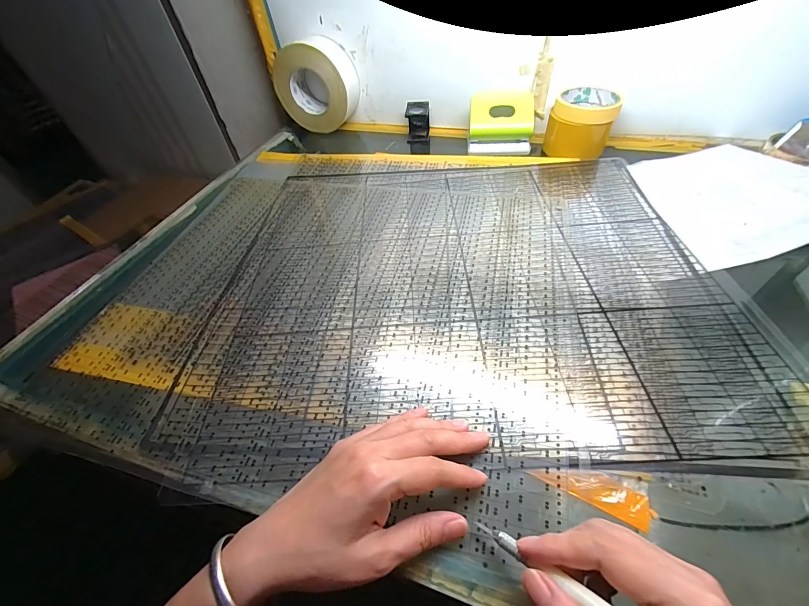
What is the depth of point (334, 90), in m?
0.60
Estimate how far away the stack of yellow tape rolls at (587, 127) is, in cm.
52.3
